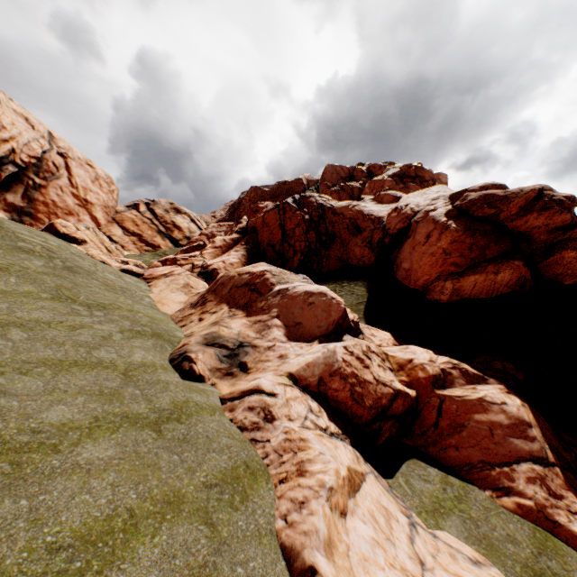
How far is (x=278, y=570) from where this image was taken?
6.05 m

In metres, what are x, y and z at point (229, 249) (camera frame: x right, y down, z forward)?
(-8.26, -5.48, 40.34)

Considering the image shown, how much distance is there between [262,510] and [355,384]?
6.66 meters

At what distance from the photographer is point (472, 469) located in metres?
12.7

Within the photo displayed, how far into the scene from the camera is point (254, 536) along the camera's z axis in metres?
6.54

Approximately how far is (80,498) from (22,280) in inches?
504

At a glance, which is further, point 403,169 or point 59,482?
point 403,169

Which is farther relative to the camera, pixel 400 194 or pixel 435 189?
pixel 400 194

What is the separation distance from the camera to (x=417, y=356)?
16547mm

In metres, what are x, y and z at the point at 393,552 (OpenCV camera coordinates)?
(2.63, 6.61, 7.23)

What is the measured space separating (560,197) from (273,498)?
28.8 metres

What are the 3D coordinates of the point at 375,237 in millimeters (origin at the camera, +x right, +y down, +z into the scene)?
(10479, -6136, 34750)

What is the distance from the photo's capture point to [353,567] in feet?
20.5

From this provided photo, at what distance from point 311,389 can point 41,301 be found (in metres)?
12.8

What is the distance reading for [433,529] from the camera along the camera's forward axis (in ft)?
32.6

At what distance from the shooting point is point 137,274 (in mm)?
30297

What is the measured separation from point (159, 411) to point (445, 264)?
23841 millimetres

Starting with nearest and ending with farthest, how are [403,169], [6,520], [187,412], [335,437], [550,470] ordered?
[6,520]
[187,412]
[335,437]
[550,470]
[403,169]

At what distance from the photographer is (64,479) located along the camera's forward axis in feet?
20.6

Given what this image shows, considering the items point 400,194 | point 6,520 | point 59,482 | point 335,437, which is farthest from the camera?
point 400,194

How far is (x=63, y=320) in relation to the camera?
1237cm

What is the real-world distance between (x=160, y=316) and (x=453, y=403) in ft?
57.2
